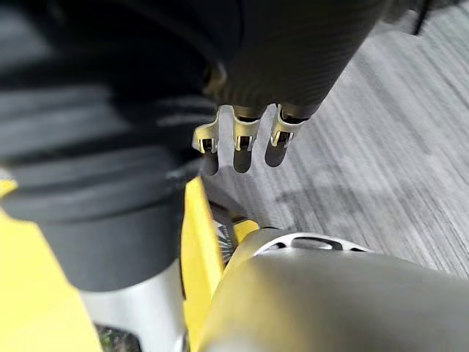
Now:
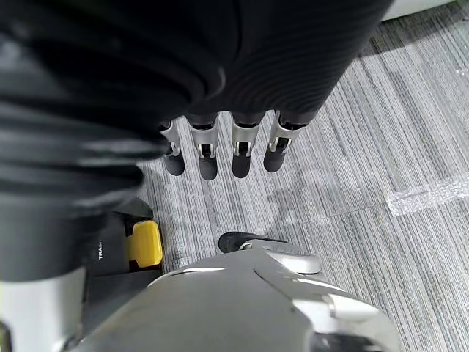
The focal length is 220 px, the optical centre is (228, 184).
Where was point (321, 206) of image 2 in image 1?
[454, 178]
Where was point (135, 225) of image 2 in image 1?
[234, 224]
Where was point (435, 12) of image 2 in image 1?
out of view
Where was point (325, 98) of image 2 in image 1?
on the gripper
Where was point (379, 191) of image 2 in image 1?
out of view
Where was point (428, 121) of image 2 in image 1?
out of view
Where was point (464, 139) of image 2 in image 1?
out of view
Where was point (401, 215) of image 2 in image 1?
out of view
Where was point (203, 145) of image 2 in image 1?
on the gripper
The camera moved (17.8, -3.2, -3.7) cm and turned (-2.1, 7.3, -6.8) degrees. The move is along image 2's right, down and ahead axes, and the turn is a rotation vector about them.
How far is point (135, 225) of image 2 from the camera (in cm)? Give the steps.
In image 1: (234, 224)
Lens distortion: small
Corrected for the turn = (234, 224) rotated by (2.1, -7.3, 6.8) degrees = (202, 215)
Disparity in x = 202 - 135 = 67 px
Pixels from centre = 202 - 228 = -26 px
Depth = (focal length * move right - pixels from centre * move ahead) / disparity = (220 * 17.8 - (-26) * (-3.7)) / 67 = (3916 - 96.2) / 67 = 3819.8 / 67 = 57.0 cm
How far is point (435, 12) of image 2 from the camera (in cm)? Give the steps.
In image 1: out of view, so can't triangulate
Depth by eye ~ 57.0 cm
